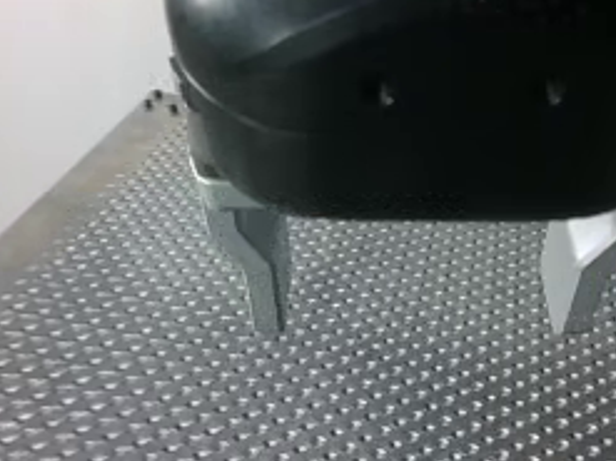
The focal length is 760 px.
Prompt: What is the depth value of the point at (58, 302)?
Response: 0.599 meters

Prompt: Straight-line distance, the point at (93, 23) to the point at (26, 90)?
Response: 0.225 meters

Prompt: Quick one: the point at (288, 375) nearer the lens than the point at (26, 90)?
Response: yes

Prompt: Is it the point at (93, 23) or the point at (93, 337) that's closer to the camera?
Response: the point at (93, 337)

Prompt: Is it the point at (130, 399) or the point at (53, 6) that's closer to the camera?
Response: the point at (130, 399)

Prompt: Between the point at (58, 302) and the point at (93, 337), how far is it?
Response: 0.052 meters

